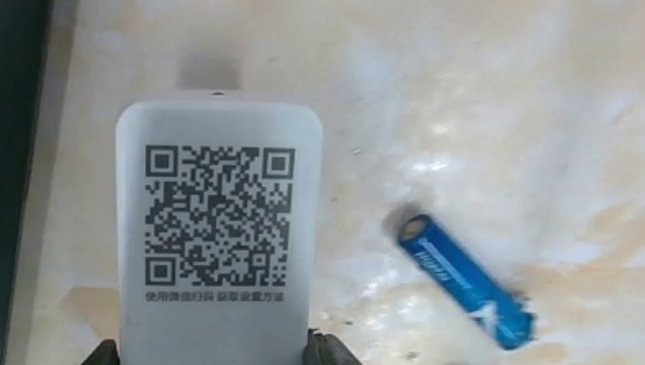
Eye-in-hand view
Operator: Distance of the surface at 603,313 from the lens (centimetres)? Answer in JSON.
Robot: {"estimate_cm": 19.5}
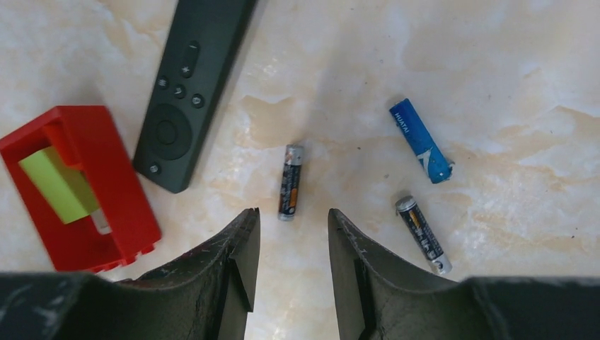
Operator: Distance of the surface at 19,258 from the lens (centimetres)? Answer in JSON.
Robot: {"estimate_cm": 26.3}
